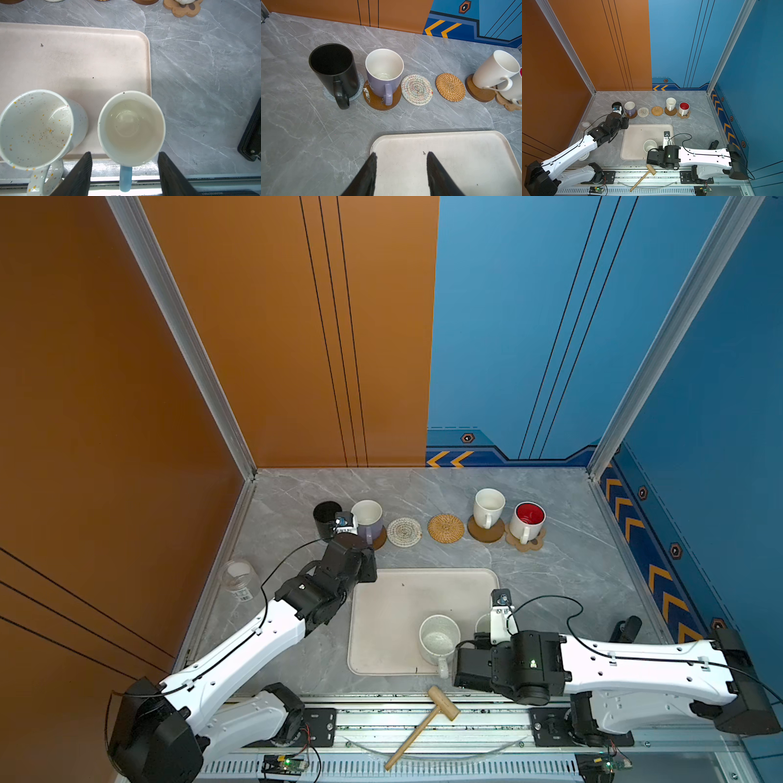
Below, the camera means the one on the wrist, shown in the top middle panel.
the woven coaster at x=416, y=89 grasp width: 101mm.
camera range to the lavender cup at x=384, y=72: 327mm.
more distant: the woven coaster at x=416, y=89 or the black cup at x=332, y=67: The woven coaster.
